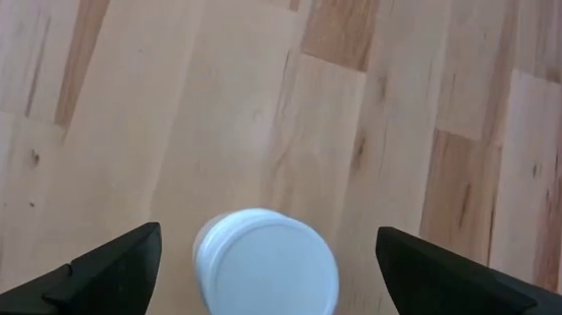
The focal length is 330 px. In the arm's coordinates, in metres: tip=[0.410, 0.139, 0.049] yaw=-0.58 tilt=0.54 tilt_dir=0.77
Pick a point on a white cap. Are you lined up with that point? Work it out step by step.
White cap: pixel (268, 268)
Going straight down, the gripper lands at: (275, 242)
Offset right in the image: about -0.007 m
Offset up in the image: about -0.007 m
Image right, in the arm's axes = (cos(yaw), sin(yaw)) = (cos(-0.58), sin(-0.58)) = (0.836, -0.548)
Image up, in the arm's axes = (-sin(yaw), cos(yaw)) = (0.548, 0.836)
Move = offset right * image right + offset up * image up = -0.007 * (0.836, -0.548) + (-0.007) * (0.548, 0.836) = (-0.010, -0.002) m
New position = tip + move = (0.410, 0.139) + (-0.010, -0.002) = (0.400, 0.137) m
Length of the move = sqrt((-0.010)^2 + (-0.002)^2) = 0.010 m
Lined up (within 0.02 m)? 0.010 < 0.02, so yes
